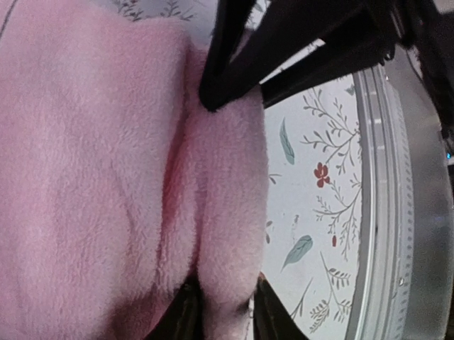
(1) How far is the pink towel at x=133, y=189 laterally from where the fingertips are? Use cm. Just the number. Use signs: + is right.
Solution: -4
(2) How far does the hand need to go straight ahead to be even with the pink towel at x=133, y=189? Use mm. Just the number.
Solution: 14
